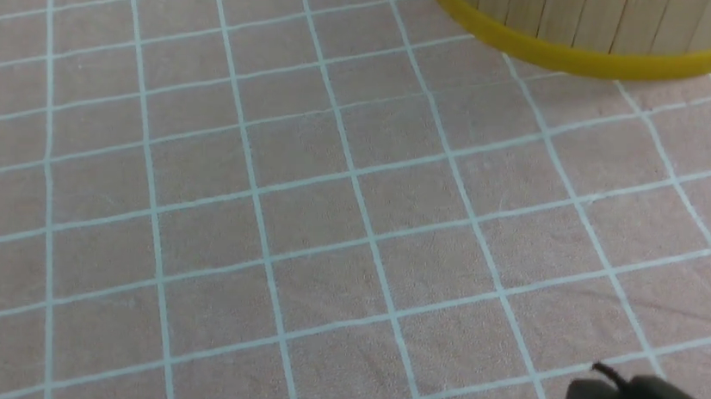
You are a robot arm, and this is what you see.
<question>Depth reading at the spot at (309,116), in meters? Leave out the unit.</question>
<answer>0.40</answer>
<question>Less than 0.2 metres from the camera: is that where the spot at (71,287) is?</question>
<answer>No</answer>
<question>From where this photo was taken, how far away is the spot at (559,94), in meters? Leave out the unit.</question>
<answer>0.40</answer>
<question>How far into the scene is the spot at (494,166), counting from the camera, in meters? Leave out the unit.</question>
<answer>0.38</answer>
